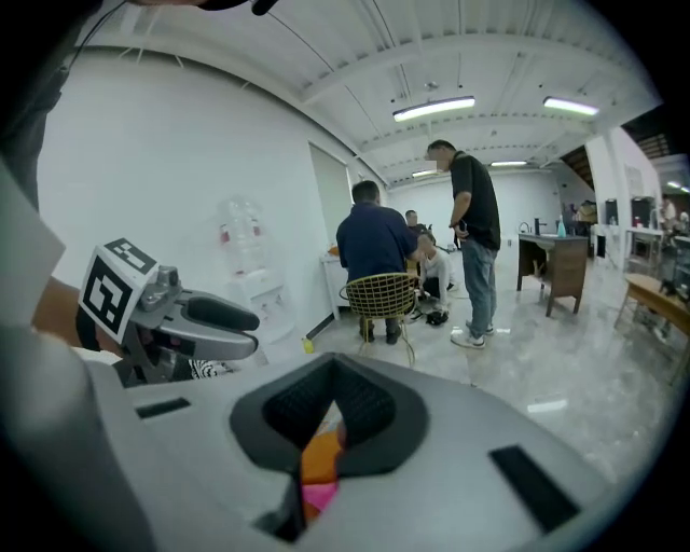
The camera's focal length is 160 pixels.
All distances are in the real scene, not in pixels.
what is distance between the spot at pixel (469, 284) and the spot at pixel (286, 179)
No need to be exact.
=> They're about 1.8 meters apart.
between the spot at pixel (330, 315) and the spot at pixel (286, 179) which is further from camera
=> The spot at pixel (330, 315) is the more distant one.
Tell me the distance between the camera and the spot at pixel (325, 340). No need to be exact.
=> 1.6 meters.
